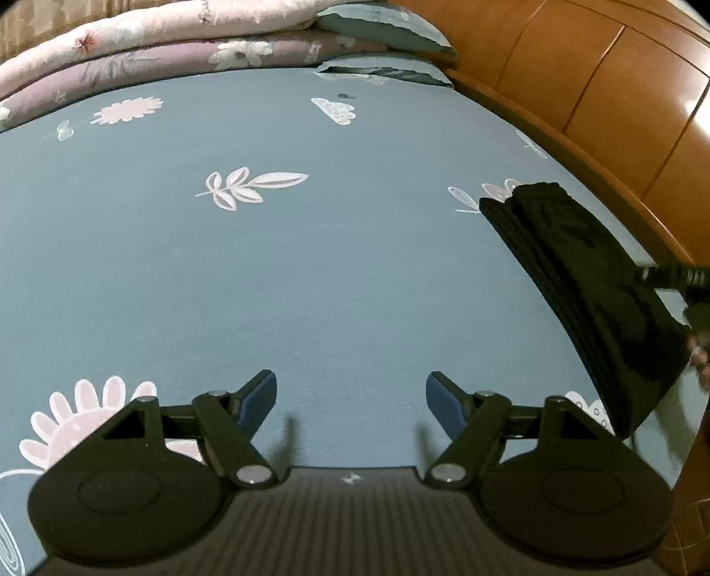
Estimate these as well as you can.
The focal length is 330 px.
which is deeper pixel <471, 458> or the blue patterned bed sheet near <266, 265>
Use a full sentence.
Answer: Depth comparison of pixel <471, 458> and the blue patterned bed sheet near <266, 265>: the farther is the blue patterned bed sheet near <266, 265>.
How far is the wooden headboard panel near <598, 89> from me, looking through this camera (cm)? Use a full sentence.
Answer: In camera coordinates, the wooden headboard panel near <598, 89> has a depth of 48.6 cm.
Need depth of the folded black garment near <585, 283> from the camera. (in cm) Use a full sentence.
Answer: From the lens, the folded black garment near <585, 283> is about 30.6 cm away.
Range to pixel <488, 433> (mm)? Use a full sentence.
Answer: The estimated depth of pixel <488, 433> from the camera is 76 mm.
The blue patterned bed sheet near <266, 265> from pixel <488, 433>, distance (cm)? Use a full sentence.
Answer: The estimated distance from pixel <488, 433> to the blue patterned bed sheet near <266, 265> is 23.2 cm.
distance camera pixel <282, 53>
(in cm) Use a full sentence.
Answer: From the viewpoint of this photo, pixel <282, 53> is 68.4 cm away.
